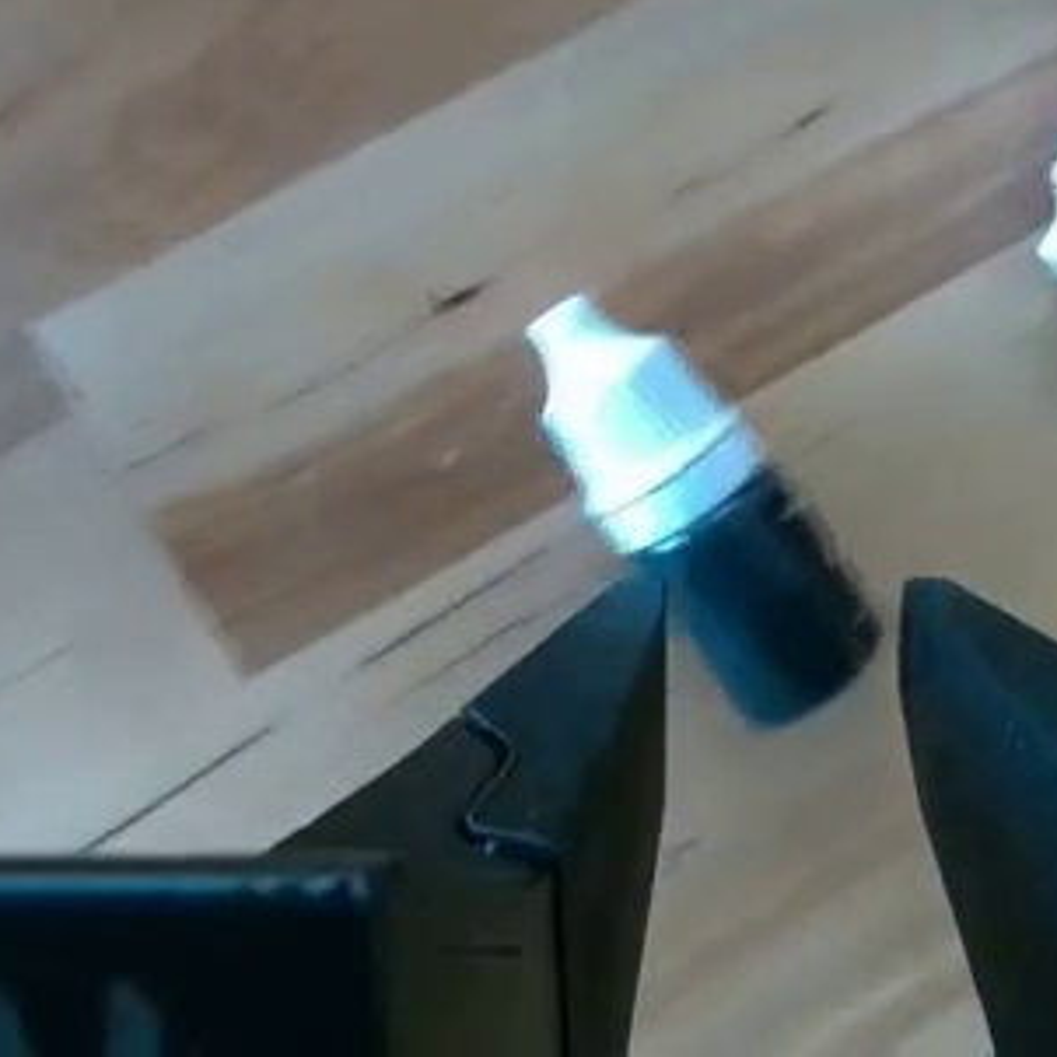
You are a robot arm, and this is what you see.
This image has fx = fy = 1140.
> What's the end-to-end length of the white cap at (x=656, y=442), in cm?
2.8
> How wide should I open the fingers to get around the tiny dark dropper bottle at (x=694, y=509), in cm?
1.8
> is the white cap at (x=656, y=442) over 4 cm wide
nope
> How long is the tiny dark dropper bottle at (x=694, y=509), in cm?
5.1
